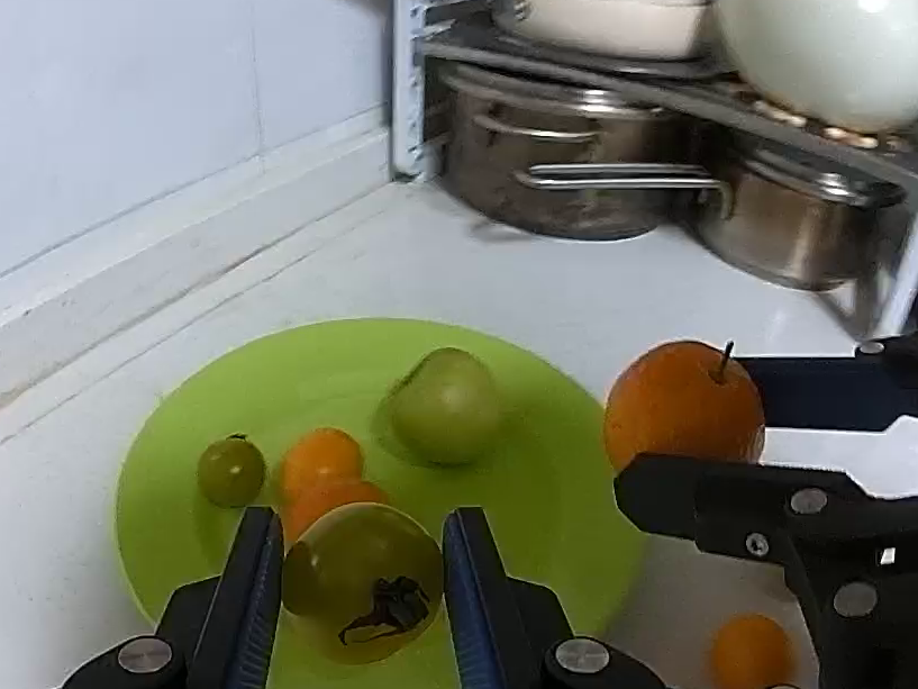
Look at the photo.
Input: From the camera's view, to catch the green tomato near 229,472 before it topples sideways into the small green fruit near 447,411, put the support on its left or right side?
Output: Right
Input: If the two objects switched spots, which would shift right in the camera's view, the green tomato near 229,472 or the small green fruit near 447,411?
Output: The green tomato
